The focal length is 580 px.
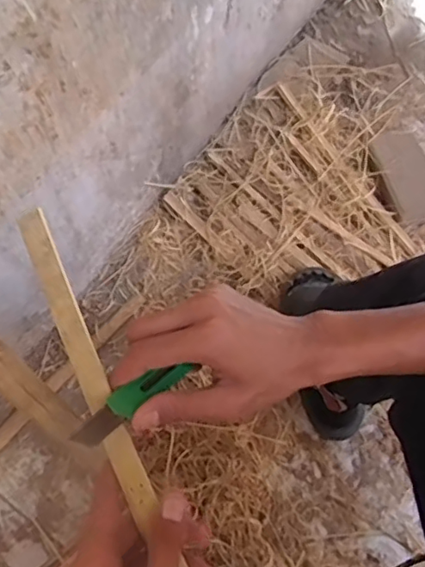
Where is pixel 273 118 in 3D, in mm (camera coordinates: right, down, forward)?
(128, -349, 1220)

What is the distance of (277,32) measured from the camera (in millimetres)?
1252

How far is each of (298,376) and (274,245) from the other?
25.93 inches

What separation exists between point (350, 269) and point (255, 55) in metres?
0.51

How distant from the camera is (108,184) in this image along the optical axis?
99.1cm

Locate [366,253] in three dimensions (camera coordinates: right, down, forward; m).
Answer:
(0.281, -0.055, 1.066)

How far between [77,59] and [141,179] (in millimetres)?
321

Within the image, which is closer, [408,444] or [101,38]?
[408,444]

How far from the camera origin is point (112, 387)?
384mm

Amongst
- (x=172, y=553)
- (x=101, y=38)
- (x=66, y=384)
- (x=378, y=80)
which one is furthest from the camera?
(x=378, y=80)

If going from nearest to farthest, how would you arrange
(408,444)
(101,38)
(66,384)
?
(408,444) → (101,38) → (66,384)

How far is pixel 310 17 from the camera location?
4.454 ft

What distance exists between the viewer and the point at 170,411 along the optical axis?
0.38 metres

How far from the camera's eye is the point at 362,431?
960mm

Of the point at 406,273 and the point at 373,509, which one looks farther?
the point at 373,509

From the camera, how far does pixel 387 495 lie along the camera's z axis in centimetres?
91.9

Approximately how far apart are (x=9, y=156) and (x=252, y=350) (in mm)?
508

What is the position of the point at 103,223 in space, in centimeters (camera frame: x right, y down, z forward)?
(-19.5, -10.8, 103.3)

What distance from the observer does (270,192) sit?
3.695 feet

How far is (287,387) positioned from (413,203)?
0.79 metres

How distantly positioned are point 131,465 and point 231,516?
1.696 feet

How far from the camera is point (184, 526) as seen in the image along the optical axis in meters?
0.36

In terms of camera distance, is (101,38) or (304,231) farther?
(304,231)
